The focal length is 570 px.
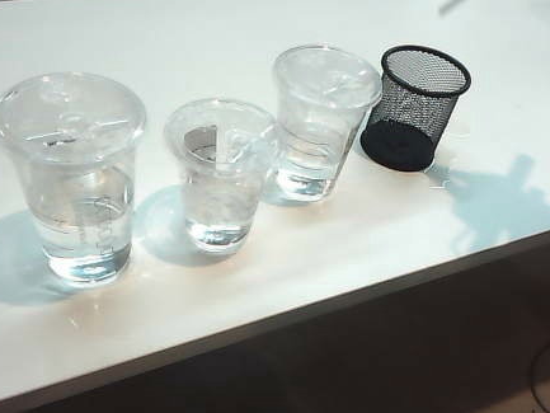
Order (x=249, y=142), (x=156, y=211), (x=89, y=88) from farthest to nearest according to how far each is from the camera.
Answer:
(x=156, y=211) → (x=249, y=142) → (x=89, y=88)

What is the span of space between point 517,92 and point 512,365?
80.9cm

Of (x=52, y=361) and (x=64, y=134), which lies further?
(x=52, y=361)

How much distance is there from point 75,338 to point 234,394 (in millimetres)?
824

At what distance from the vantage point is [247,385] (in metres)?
1.212

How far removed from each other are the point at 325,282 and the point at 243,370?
0.799 m

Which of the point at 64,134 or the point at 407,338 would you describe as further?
the point at 407,338

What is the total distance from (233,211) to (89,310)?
136 millimetres

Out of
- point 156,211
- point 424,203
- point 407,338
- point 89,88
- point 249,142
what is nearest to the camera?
point 89,88

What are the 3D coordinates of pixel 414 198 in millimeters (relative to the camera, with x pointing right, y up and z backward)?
(144, 8, -596)

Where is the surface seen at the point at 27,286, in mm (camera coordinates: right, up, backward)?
(-195, -63, -454)

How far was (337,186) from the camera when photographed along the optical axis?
594 mm

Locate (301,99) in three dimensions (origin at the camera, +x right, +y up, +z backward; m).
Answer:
(0.022, 0.088, -0.482)

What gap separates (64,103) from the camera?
0.385 m

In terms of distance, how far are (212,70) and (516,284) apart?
3.807 feet

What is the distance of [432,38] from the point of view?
848mm

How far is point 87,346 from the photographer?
425 mm

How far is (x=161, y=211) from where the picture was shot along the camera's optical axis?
1.743ft

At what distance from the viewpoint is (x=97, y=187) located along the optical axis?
38.2 cm

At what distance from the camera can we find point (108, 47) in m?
0.709

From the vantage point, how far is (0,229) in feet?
1.608

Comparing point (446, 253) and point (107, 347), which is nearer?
point (107, 347)

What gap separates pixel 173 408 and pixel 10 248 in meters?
0.775
